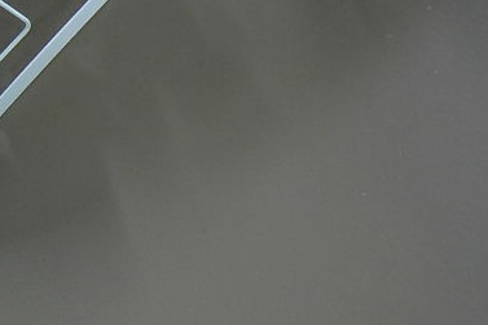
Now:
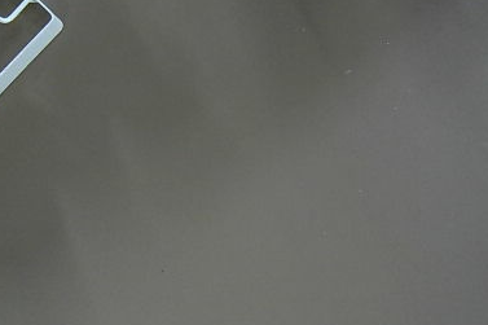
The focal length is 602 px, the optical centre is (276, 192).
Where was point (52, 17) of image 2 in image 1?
out of view
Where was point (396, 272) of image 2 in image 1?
[435, 233]
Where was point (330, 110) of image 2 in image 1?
[371, 74]
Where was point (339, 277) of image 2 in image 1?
[378, 237]
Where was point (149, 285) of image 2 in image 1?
[192, 243]
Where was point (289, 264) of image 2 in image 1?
[328, 224]
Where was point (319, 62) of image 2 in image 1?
[360, 27]
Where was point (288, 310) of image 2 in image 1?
[327, 268]
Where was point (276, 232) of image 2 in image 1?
[316, 193]
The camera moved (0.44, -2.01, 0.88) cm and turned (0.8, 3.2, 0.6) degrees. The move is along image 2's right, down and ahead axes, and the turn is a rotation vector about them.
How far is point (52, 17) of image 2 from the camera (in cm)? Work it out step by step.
In image 1: out of view, so can't triangulate
Depth ≈ 42.4 cm
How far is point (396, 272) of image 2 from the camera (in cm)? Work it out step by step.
In image 1: (435, 233)
Lens distortion: small
With the camera's turn undone = (435, 233) rotated by (-0.8, -3.2, -0.6) degrees = (400, 239)
Disparity in y = 239 − 272 = -33 px
Pixels from centre = 239 − 192 = 47 px
Depth = (focal length × move down − pixels from centre × move ahead) / disparity = (602 × (-2.01) − 47 × 0.88) / (-33) = (-1210.02 − 41.36) / (-33) = -1251.38 / (-33) = 37.9 cm
